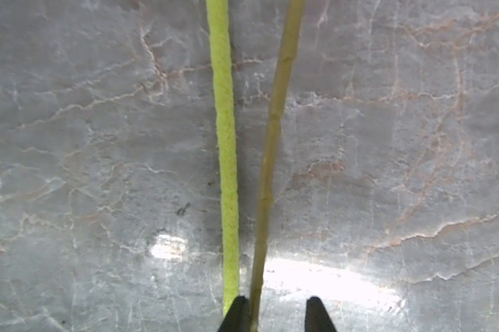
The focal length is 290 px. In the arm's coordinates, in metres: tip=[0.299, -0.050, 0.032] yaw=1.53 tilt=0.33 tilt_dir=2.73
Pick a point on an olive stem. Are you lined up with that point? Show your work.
Olive stem: pixel (282, 98)
Where the gripper would land: (267, 272)
Offset right in the picture ≈ 0.006 m
Offset up in the picture ≈ 0.066 m
Picture right, in the arm's axes = (cos(yaw), sin(yaw)) = (cos(1.53), sin(1.53)) = (0.041, 0.999)
Picture up, in the arm's axes = (-sin(yaw), cos(yaw)) = (-0.999, 0.041)
Move = offset right × picture right + offset up × picture up = 0.006 × (0.041, 0.999) + 0.066 × (-0.999, 0.041) = (-0.066, 0.009) m
Target = tip + move = (0.299, -0.050) + (-0.066, 0.009) = (0.233, -0.041) m
Length of the move = √((-0.066)² + 0.009²) = 0.067 m
Lined up (within 0.02 m)? 0.067 ≥ 0.02, so no
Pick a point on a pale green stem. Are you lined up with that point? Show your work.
Pale green stem: pixel (223, 75)
Where the gripper would land: (267, 272)
Offset right in the picture ≈ -0.015 m
Offset up in the picture ≈ 0.073 m
Picture right, in the arm's axes = (cos(yaw), sin(yaw)) = (cos(1.53), sin(1.53)) = (0.041, 0.999)
Picture up, in the arm's axes = (-sin(yaw), cos(yaw)) = (-0.999, 0.041)
Move = offset right × picture right + offset up × picture up = -0.015 × (0.041, 0.999) + 0.073 × (-0.999, 0.041) = (-0.074, -0.012) m
Target = tip + move = (0.299, -0.050) + (-0.074, -0.012) = (0.225, -0.062) m
Length of the move = √((-0.074)² + (-0.012)²) = 0.075 m
Lined up (within 0.02 m)? 0.075 ≥ 0.02, so no
